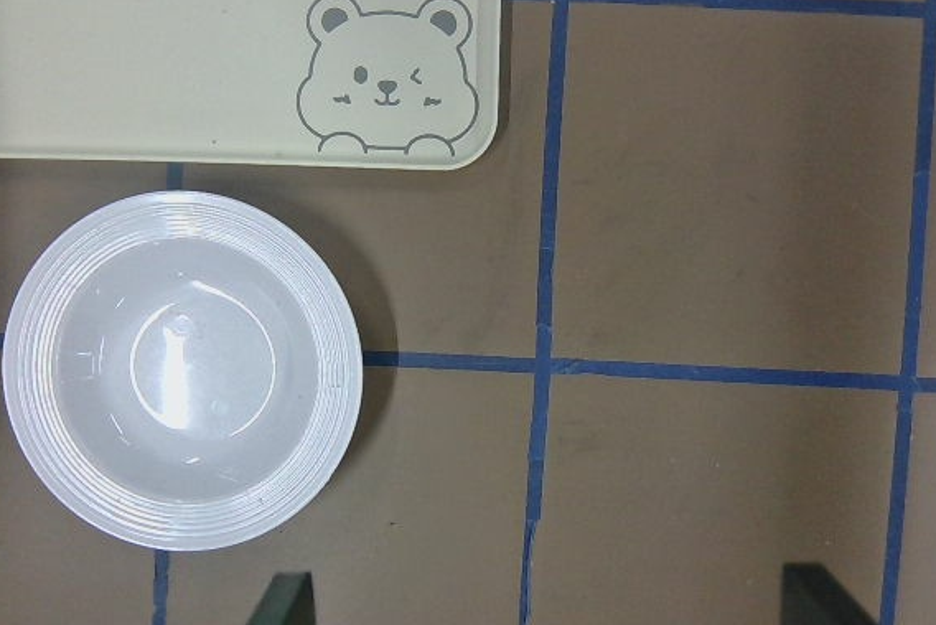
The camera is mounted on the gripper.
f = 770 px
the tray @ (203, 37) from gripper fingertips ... 0.448 meters
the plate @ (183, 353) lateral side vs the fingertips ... Left
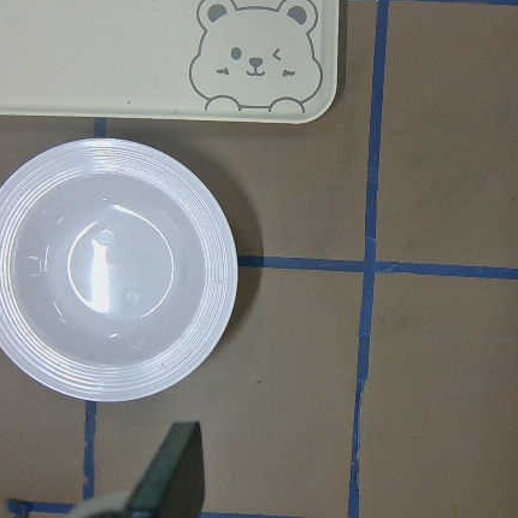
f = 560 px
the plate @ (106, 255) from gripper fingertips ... 0.398 meters
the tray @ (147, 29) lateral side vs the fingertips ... Left
